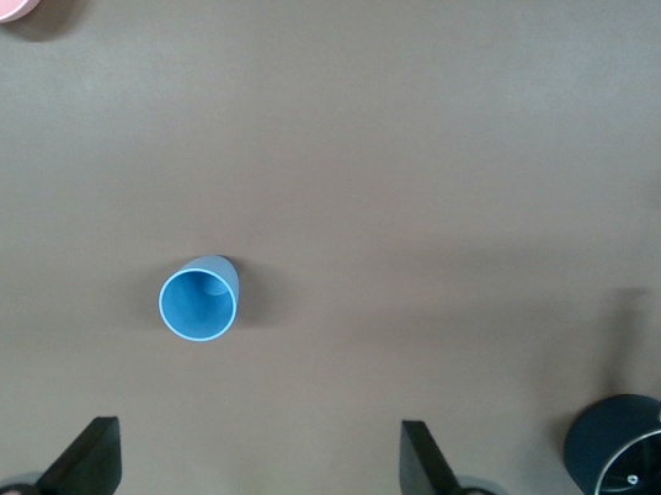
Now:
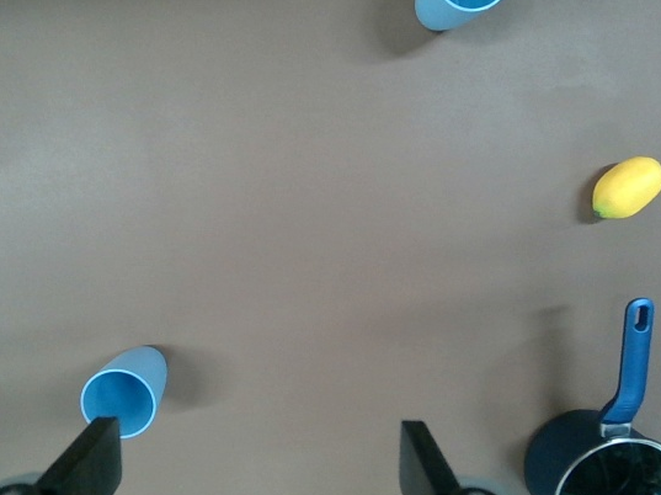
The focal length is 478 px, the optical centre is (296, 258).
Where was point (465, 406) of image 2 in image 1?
[522, 372]
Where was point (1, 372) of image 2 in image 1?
[67, 257]
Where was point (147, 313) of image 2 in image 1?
[225, 221]
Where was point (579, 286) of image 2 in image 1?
out of view
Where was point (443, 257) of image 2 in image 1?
[537, 218]
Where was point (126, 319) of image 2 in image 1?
[203, 224]
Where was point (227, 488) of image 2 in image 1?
[270, 410]
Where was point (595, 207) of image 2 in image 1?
out of view
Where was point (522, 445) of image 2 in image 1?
[567, 420]
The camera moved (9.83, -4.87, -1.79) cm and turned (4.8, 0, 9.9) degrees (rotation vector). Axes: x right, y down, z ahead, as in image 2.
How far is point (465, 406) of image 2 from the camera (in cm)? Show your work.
In image 1: (522, 372)
Lens distortion: small
Corrected for the turn = (522, 372) rotated by (-4.8, 0, -9.9) degrees = (547, 373)
Shift in x = 547 - 465 = 82 px
Pixels from centre = 547 - 296 = 251 px
Depth = (focal length * move right - pixels from centre * move ahead) / shift = (478 * 9.83 - 251 * (-1.79)) / 82 = (4698.74 - (-449.29)) / 82 = 5148.03 / 82 = 62.8 cm
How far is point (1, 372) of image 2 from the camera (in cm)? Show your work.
In image 1: (67, 257)
Lens distortion: small
Corrected for the turn = (67, 257) rotated by (-4.8, 0, -9.9) degrees = (72, 337)
Shift in x = 72 - 1 = 71 px
Pixels from centre = 72 - 296 = -224 px
Depth = (focal length * move right - pixels from centre * move ahead) / shift = (478 * 9.83 - (-224) * (-1.79)) / 71 = (4698.74 - 400.96) / 71 = 4297.78 / 71 = 60.5 cm
